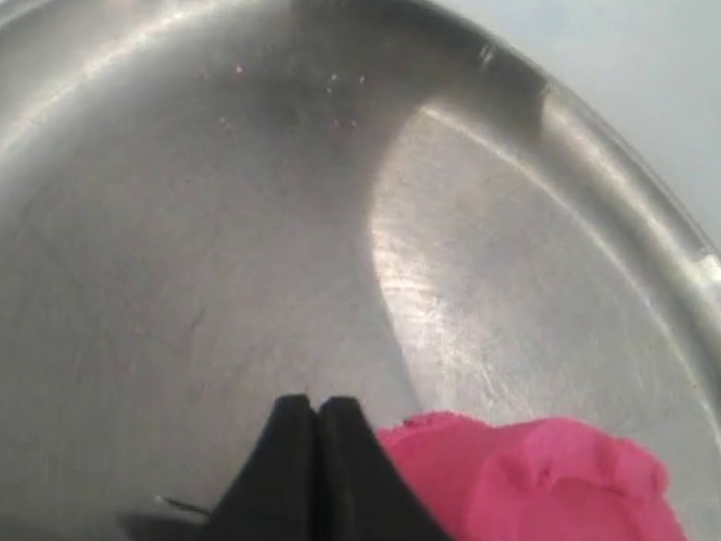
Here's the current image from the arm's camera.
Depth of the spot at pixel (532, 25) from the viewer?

Around 29.6 cm.

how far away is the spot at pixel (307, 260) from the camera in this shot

Around 17.5 cm.

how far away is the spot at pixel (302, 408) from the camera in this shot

Around 11.0 cm.

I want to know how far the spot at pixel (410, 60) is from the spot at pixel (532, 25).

Around 9.5 cm.

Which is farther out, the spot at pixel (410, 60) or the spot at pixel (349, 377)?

The spot at pixel (410, 60).

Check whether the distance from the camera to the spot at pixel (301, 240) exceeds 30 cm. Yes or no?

No.

